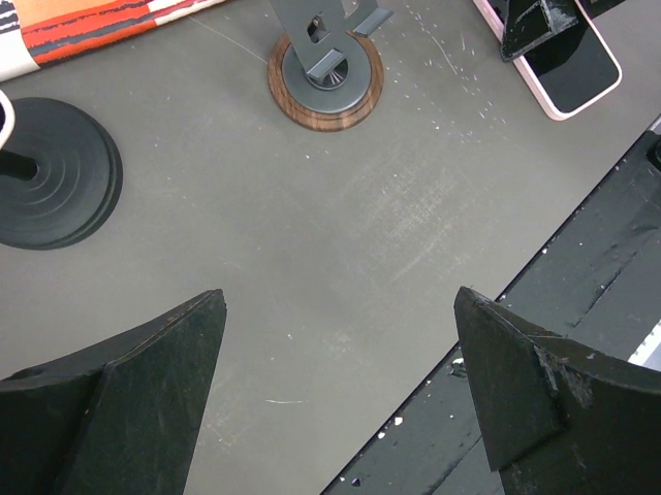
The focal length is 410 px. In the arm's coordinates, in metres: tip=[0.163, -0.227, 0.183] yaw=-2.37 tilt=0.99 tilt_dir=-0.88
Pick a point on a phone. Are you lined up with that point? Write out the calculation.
Phone: at (563, 57)
Spot straight below the gripper: (317, 296)
Offset right in the image ≈ 0.209 m
Offset up in the image ≈ 0.202 m
Image right, in the arm's axes = (cos(yaw), sin(yaw)) = (cos(-2.37), sin(-2.37)) = (-0.717, -0.697)
Image up, in the arm's axes = (-sin(yaw), cos(yaw)) = (0.697, -0.717)
Move = offset right × image right + offset up × image up = 0.209 × (-0.717, -0.697) + 0.202 × (0.697, -0.717) = (-0.009, -0.291) m
Target = tip + move = (0.163, -0.227) + (-0.009, -0.291) = (0.154, -0.518) m
Length of the move = √((-0.009)² + (-0.291)²) = 0.291 m
Lined up (within 0.02 m)? 0.291 ≥ 0.02, so no
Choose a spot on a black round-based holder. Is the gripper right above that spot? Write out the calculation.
Black round-based holder: at (52, 170)
Spot straight below the gripper: (317, 296)
Offset right in the image ≈ -0.191 m
Offset up in the image ≈ 0.090 m
Image right, in the arm's axes = (cos(yaw), sin(yaw)) = (cos(-2.37), sin(-2.37)) = (-0.717, -0.697)
Image up, in the arm's axes = (-sin(yaw), cos(yaw)) = (0.697, -0.717)
Move = offset right × image right + offset up × image up = -0.191 × (-0.717, -0.697) + 0.090 × (0.697, -0.717) = (0.200, 0.069) m
Target = tip + move = (0.163, -0.227) + (0.200, 0.069) = (0.363, -0.158) m
Length of the move = √(0.200² + 0.069²) = 0.212 m
Lined up (within 0.02 m)? 0.212 ≥ 0.02, so no
